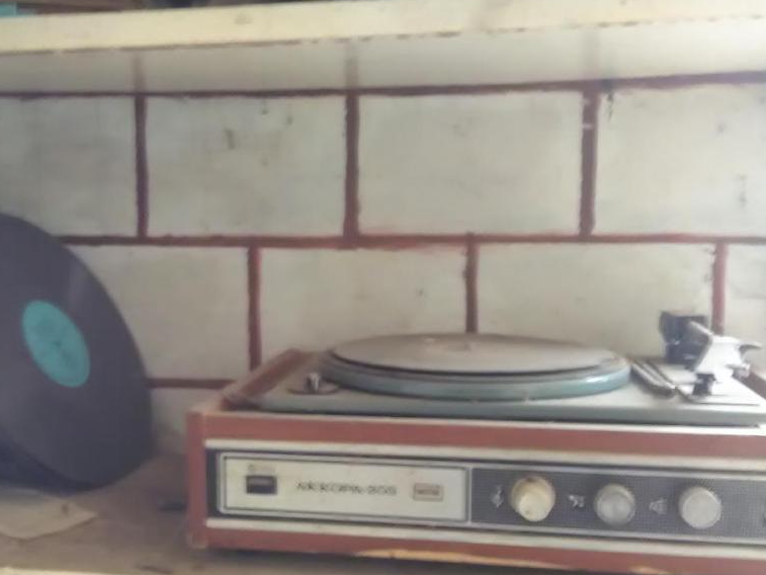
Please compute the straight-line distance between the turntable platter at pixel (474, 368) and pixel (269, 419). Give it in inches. Approximately 6.1 inches.
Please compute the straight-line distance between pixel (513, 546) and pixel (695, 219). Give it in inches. Approximately 16.2 inches.
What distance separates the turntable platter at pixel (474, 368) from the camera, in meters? Somewhere near 1.146 meters.
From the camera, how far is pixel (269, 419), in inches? Close to 45.0 inches.
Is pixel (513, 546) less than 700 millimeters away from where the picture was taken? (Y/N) N
